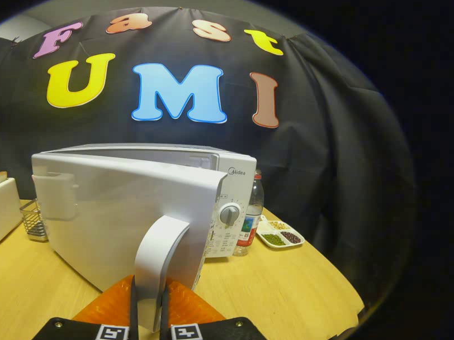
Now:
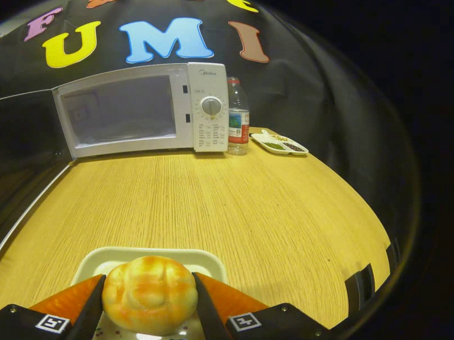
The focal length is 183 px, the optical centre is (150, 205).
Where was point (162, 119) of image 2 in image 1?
hidden
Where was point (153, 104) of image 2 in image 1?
hidden
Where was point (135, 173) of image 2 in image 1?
hidden
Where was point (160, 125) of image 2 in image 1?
hidden
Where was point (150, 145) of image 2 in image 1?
hidden
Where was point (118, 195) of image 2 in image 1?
hidden
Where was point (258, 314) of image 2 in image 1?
on the gripper
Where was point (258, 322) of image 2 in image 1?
on the gripper
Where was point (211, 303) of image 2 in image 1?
on the gripper
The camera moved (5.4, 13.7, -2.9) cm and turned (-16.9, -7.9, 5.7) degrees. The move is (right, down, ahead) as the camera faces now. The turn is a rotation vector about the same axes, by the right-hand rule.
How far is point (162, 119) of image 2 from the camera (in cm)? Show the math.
Match in image 1: hidden, so can't triangulate
Depth ~ 37.2 cm
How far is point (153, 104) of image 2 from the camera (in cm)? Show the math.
Match in image 1: hidden, so can't triangulate
Depth ~ 34.3 cm
